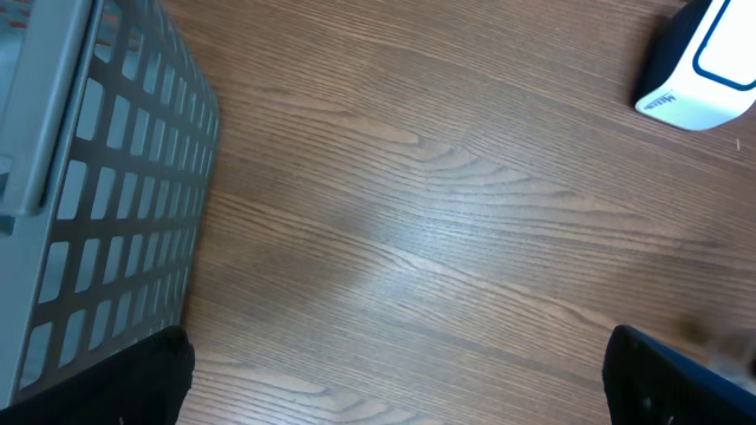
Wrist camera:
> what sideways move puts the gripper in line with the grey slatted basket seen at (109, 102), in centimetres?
12.1 to the left
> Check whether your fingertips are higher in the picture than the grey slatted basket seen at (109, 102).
nope
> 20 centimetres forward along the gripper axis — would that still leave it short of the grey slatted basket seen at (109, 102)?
nope
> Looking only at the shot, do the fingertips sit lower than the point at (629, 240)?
yep
